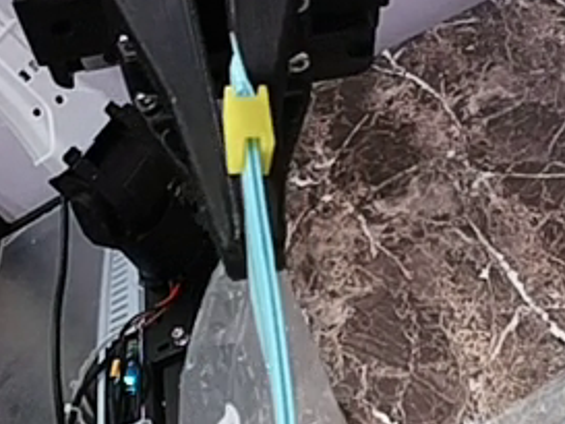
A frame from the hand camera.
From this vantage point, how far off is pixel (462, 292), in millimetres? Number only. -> 441
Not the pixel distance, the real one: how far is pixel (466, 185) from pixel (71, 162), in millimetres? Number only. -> 280
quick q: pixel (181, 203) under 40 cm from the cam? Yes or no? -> No
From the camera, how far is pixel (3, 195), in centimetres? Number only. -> 77.0
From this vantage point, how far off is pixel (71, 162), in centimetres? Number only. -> 47.1
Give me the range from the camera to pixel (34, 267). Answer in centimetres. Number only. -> 70.8
